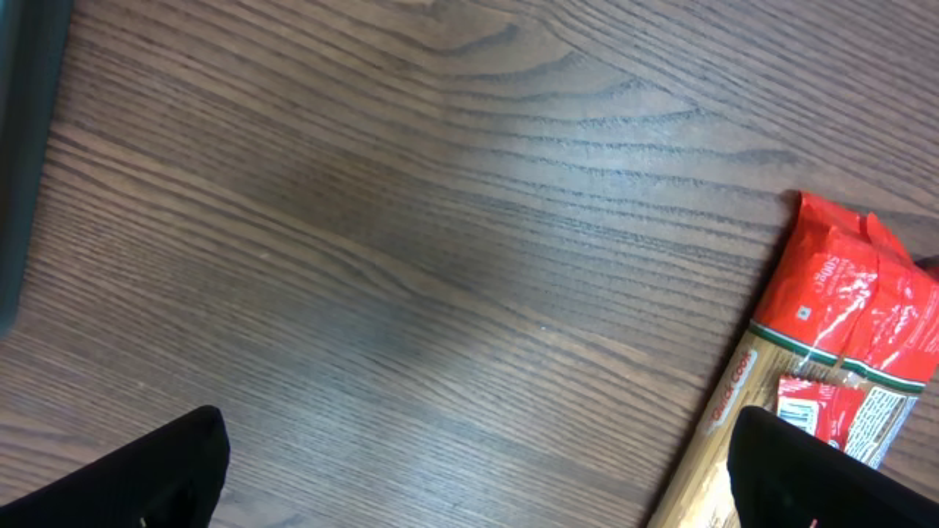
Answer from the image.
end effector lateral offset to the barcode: 5.9 inches to the right.
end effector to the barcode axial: 3.6 inches.
